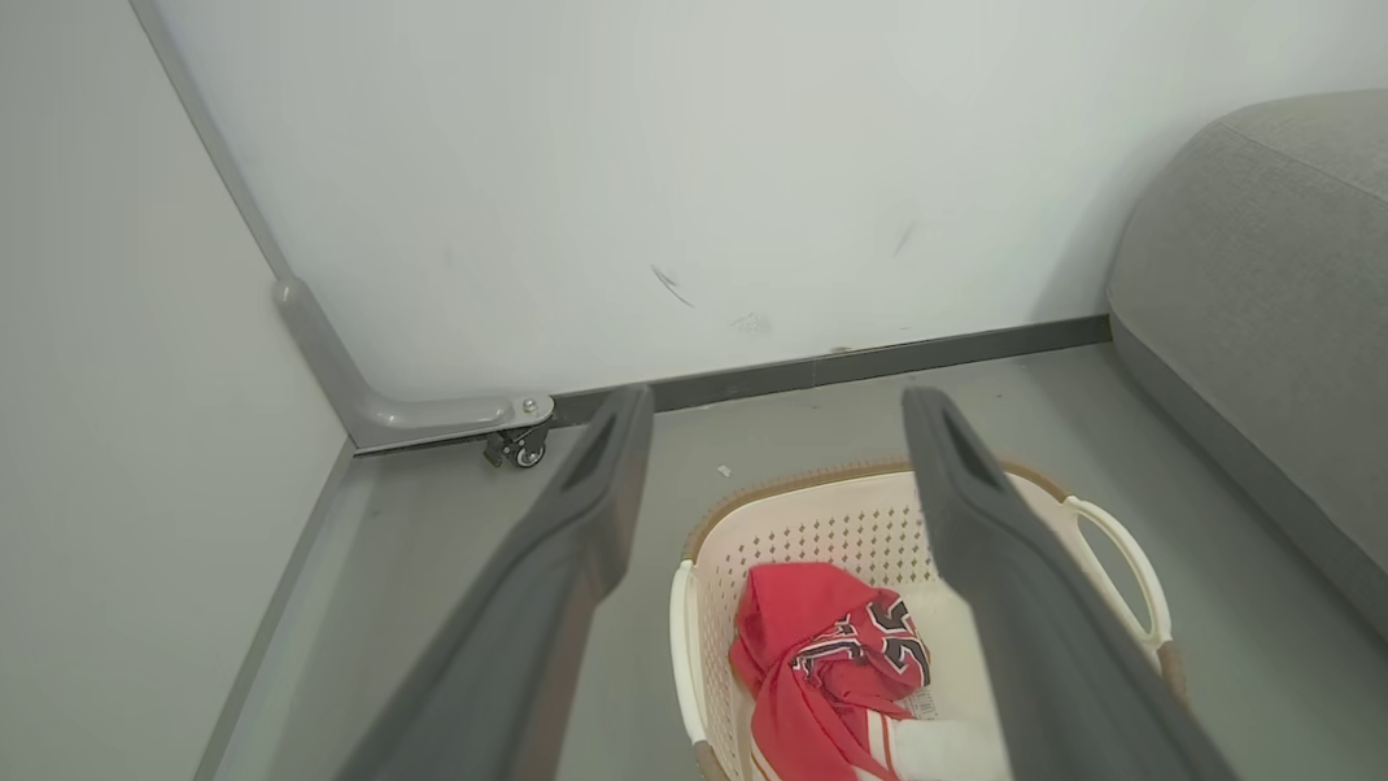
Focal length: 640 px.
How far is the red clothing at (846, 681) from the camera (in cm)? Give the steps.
Physical size ~ 13.1 cm
Edge pixels: (743, 681), (928, 681)
Size in the image = 928 - 743 = 185 px
Depth = focal length * physical size / size in the image = 640 * 13.1 / 185 = 45.3 cm
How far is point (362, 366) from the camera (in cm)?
63.2
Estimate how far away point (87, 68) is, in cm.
36.5
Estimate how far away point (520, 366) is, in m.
0.679
